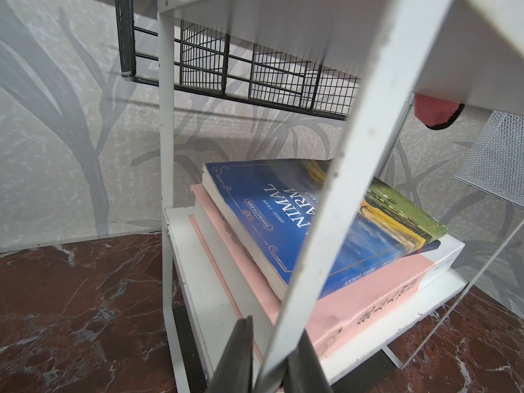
> to reach the thin white leg located at (344,189) the gripper should move how much each direction in its frame
right 1.6 centimeters, up 6.8 centimeters, back 1.7 centimeters
> How far above or below the gripper's pointing line does the blue book located at (265,195) sit in the in-hand camera?
up 0.3 centimeters
> How far is the pink book located at (349,309) from the end of the gripper fingers?
7.3 centimeters
> The blue book located at (265,195), left or right of the fingertips, and how much?
left 0.2 centimeters
